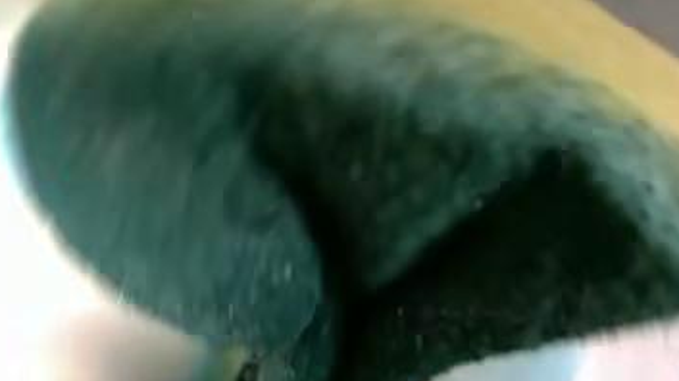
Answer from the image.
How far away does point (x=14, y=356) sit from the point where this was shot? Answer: From the lens, point (x=14, y=356) is about 9.1 cm away.
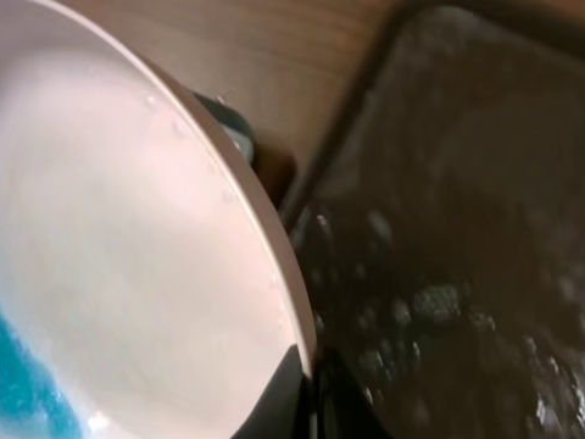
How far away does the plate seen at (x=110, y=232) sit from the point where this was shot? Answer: From the lens, the plate seen at (x=110, y=232) is about 12.3 cm away.
